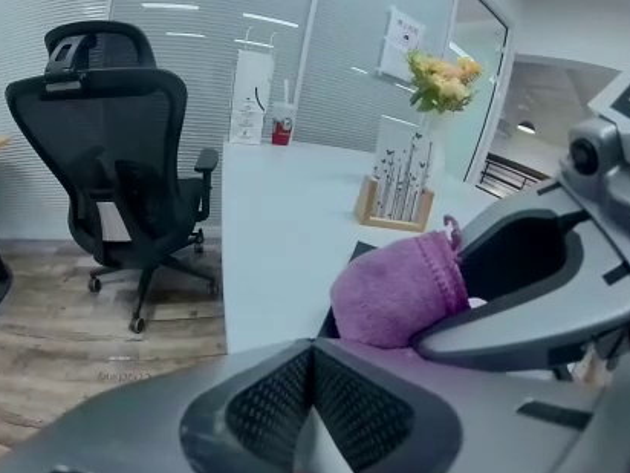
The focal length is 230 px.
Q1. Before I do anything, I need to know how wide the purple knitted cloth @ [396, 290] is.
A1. 0.042 m.

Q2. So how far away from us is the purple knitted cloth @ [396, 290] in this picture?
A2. 0.098 m.

